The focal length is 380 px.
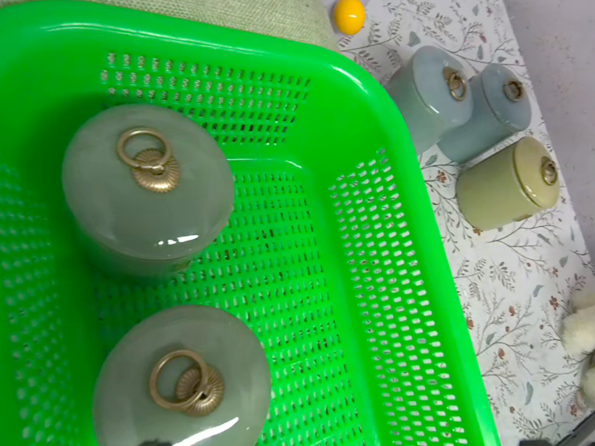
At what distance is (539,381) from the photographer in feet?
1.352

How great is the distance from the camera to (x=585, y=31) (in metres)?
0.597

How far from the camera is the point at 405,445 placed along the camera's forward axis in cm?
28.4

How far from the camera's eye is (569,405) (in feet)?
1.389

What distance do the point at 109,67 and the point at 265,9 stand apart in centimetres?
9.4

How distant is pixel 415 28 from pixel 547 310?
38.7 cm

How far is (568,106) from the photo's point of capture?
627 mm

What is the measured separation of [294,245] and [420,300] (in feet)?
0.370

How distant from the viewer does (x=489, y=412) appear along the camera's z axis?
0.791 ft

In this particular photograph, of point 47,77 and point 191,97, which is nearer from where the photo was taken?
point 47,77

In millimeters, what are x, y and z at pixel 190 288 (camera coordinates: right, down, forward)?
(-72, 44, 279)

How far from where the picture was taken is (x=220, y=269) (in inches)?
11.56

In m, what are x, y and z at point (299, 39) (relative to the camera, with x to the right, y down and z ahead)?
(0.003, -0.115, 0.265)

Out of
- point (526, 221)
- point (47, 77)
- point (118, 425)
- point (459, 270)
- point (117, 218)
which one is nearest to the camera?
point (118, 425)

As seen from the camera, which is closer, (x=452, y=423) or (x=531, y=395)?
(x=452, y=423)

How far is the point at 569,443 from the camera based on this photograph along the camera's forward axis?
401 millimetres

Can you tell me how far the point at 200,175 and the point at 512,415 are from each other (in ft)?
1.318

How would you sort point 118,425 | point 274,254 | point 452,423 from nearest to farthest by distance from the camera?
point 118,425 < point 452,423 < point 274,254

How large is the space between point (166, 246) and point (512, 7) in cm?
81.5

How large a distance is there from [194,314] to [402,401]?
0.611 feet

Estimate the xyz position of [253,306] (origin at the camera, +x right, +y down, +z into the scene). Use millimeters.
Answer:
(-31, 60, 294)

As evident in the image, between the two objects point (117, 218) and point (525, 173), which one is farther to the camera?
point (525, 173)

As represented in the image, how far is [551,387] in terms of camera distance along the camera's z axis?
418 millimetres
